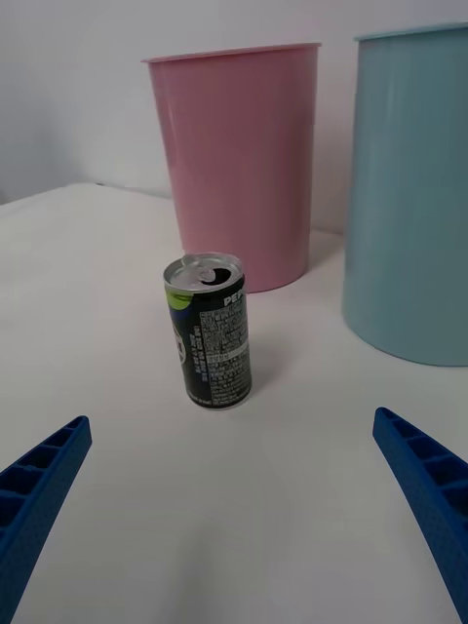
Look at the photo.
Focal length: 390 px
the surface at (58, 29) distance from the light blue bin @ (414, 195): 30.1 inches
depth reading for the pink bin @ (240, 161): 13.4 inches
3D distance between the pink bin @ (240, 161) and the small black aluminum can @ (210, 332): 7.0 inches
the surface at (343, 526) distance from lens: 8.1 inches
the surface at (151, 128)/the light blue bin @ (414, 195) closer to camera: the light blue bin @ (414, 195)
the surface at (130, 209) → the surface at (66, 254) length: 7.7 inches
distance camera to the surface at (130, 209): 27.7 inches
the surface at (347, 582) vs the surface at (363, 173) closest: the surface at (347, 582)
